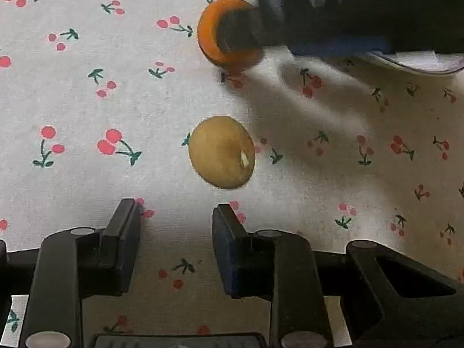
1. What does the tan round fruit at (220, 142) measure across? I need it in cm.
2.9 cm
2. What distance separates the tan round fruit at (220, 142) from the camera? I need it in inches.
7.2 in
